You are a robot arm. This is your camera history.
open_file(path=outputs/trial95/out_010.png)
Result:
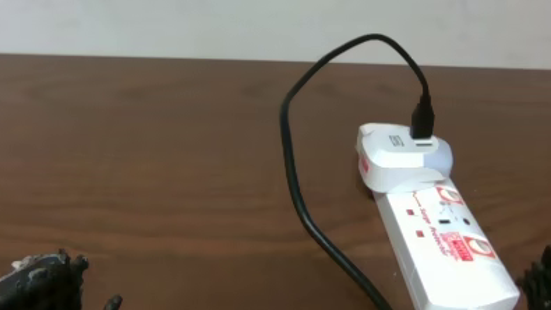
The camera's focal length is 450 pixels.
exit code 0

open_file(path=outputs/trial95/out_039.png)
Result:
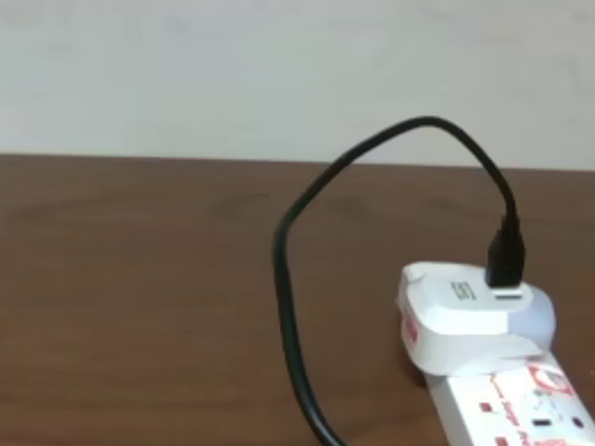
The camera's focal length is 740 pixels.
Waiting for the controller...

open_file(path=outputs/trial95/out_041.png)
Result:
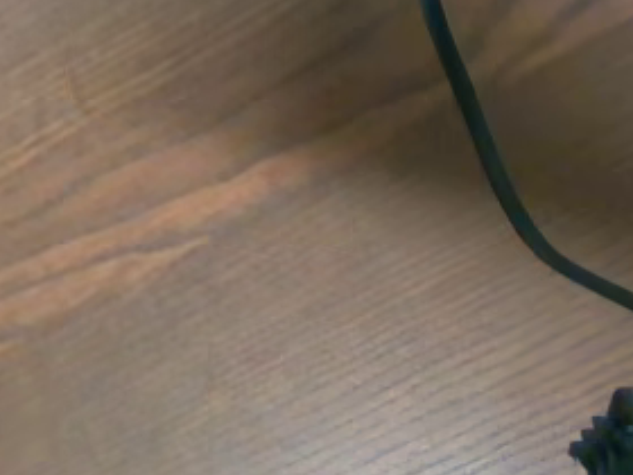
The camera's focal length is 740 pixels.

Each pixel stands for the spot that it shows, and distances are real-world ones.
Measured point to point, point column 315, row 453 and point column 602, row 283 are 13 cm apart.
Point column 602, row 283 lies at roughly 29 cm from the camera.
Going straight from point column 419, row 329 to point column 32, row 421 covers 17 cm.
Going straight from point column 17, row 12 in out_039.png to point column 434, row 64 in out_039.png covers 32 cm.
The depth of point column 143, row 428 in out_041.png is 31 cm.
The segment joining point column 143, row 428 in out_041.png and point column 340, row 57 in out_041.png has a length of 18 cm.
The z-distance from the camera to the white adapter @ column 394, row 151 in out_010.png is 34 cm.
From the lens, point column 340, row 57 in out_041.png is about 32 cm away.
